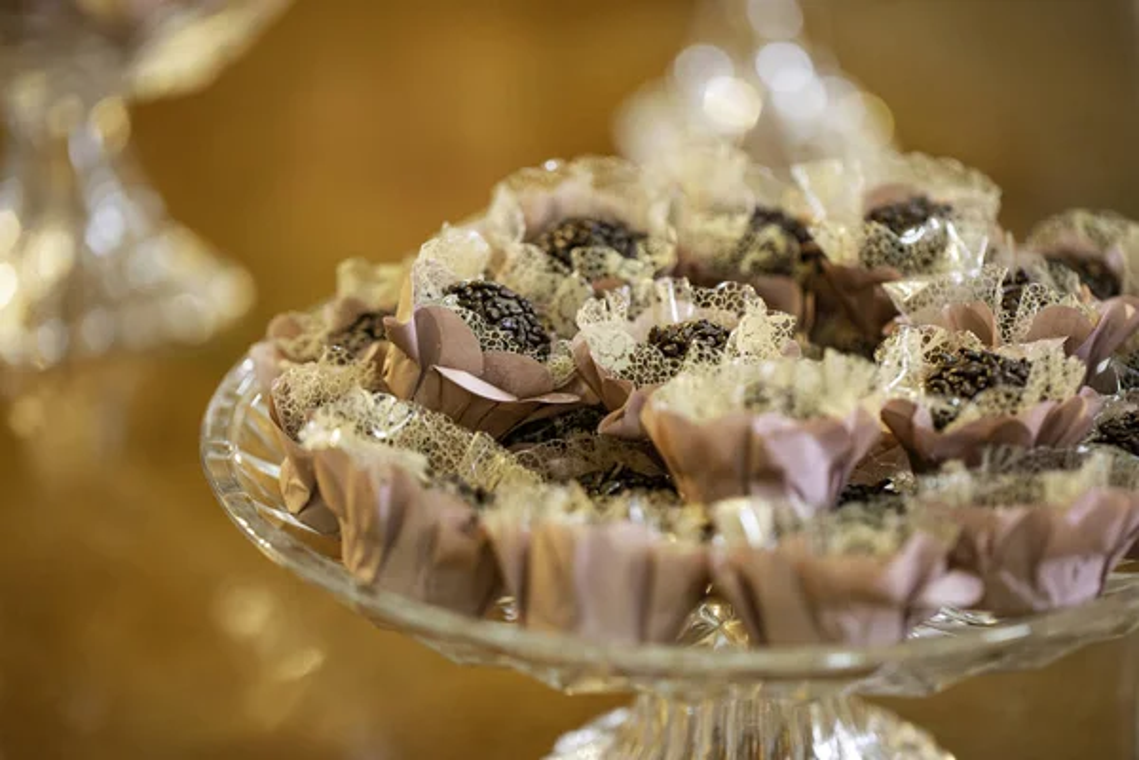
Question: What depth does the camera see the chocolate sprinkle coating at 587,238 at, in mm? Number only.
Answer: 606

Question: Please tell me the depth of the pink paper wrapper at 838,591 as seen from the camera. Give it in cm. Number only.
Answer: 47.5

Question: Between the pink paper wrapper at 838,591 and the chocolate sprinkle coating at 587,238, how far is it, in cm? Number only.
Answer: 16.4

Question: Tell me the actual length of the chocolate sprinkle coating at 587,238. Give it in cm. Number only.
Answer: 3.0

